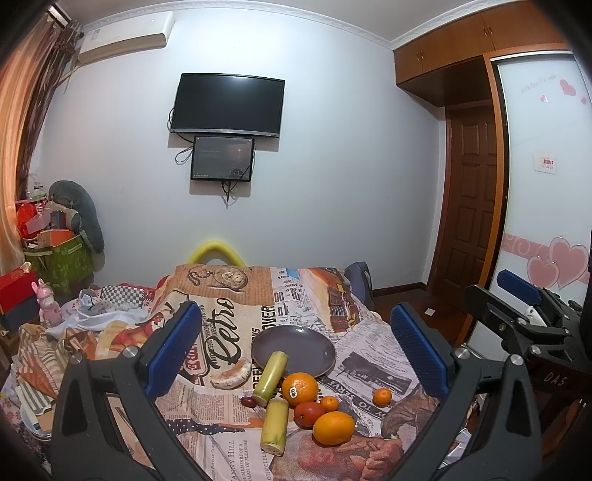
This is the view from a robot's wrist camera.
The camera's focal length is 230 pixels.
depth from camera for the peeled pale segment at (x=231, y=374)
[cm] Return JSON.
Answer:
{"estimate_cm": 37.3}
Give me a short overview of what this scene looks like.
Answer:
This is a room with pale walls, where a surface covered in newspaper-print fabric holds a dark plate and several pieces of produce. Two black screens are mounted on the far wall, with an air conditioner up to the left and wooden cabinets and a door to the right. Black gripper arms with blue pads reach in from the bottom of the view.
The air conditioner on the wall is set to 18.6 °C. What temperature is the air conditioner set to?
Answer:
18.6 °C
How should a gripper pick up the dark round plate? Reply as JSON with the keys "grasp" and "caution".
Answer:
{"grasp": "Pinch the rim from one side and lift slowly, keeping it level", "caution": "Clear away anything leaning on or next to the edge first"}
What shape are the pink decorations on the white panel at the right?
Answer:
They are heart-shaped.
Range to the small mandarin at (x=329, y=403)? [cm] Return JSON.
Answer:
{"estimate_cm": 31.7}
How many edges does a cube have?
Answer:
Twelve edges
